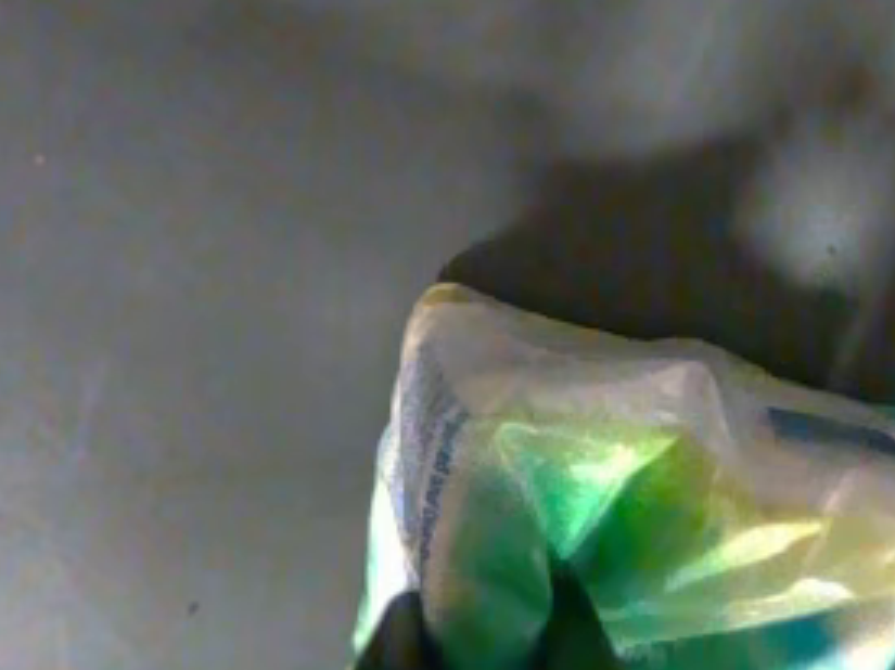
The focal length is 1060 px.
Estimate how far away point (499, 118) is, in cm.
8.9
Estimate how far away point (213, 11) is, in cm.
8.2
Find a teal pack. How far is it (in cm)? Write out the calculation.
Pixel: (750, 512)
Edge pixels: (369, 547), (885, 669)
Apparent size = √((885 - 369)² + (669 - 547)²) = 530 px
True size ≈ 4.9 cm
Distance = focal length · true size / apparent size = 1060 · 4.9 / 530 = 9.8 cm
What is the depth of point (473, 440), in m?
0.085
